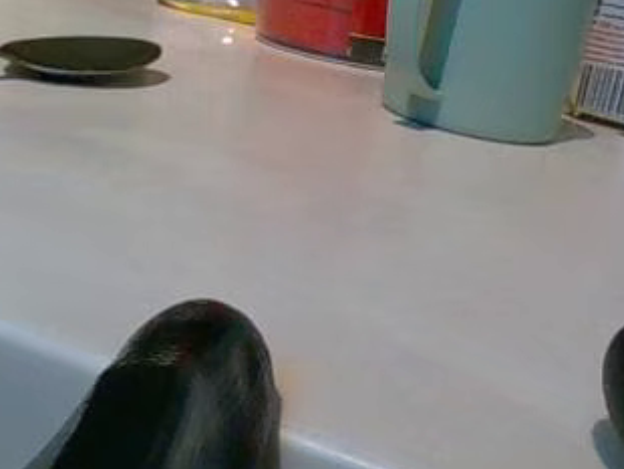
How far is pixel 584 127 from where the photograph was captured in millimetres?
404

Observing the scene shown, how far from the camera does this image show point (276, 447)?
0.10 meters

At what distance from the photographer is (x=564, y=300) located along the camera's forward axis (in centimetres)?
16.8

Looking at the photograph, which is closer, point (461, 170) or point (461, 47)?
point (461, 170)

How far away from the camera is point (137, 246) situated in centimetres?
15.3

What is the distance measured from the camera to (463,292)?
16.0cm

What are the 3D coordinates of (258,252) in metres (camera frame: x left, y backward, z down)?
(0.010, -0.161, 0.004)

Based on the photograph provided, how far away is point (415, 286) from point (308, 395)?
53mm

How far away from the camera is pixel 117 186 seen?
0.19m

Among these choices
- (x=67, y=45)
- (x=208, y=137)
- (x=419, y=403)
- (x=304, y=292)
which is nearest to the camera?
(x=419, y=403)

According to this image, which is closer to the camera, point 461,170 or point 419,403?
point 419,403

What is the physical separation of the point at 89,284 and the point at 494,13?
22.2cm

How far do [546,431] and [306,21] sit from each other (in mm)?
381

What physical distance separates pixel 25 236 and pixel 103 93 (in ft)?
0.44

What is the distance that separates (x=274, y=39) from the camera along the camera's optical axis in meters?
0.48

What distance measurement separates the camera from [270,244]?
16.6 centimetres

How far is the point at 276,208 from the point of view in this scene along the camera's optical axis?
19.0 cm

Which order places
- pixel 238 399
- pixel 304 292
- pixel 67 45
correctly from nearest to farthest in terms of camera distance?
pixel 238 399 < pixel 304 292 < pixel 67 45

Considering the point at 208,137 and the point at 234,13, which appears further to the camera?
the point at 234,13

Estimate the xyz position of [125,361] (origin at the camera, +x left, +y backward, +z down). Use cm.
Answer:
(2.0, -8.7, 1.3)

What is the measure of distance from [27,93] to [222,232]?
0.12 m

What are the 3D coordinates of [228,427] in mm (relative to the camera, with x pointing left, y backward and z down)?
(9, -88, 21)
